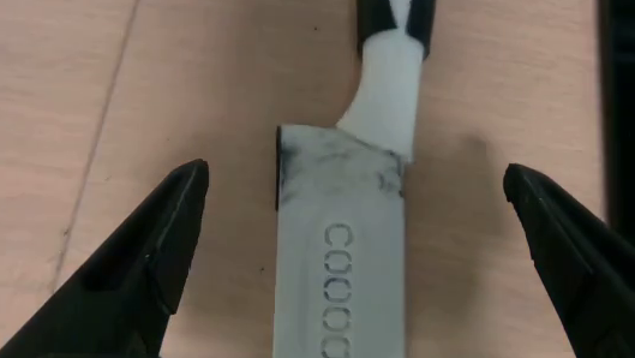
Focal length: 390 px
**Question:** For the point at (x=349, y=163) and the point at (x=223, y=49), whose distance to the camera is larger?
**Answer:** point at (x=223, y=49)

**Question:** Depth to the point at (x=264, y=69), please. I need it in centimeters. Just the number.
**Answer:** 16.4

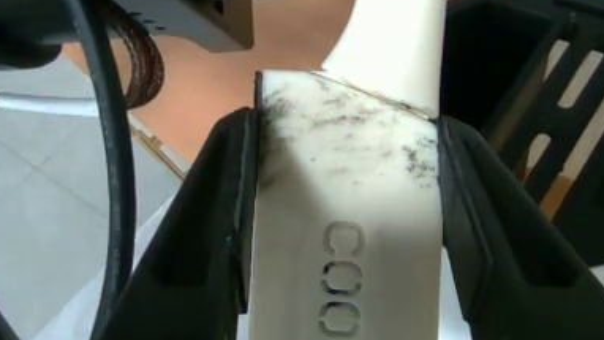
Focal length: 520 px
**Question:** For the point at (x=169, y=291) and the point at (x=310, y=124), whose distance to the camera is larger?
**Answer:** point at (x=310, y=124)

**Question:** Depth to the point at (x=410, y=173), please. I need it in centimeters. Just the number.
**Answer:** 12.0

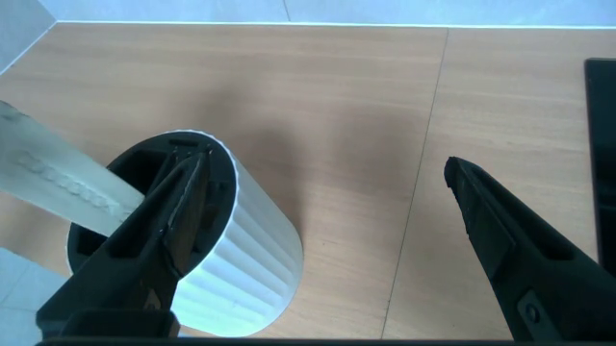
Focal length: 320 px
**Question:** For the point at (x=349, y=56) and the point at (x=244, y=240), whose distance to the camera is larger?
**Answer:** point at (x=349, y=56)

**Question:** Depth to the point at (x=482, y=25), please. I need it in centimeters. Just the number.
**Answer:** 55.5

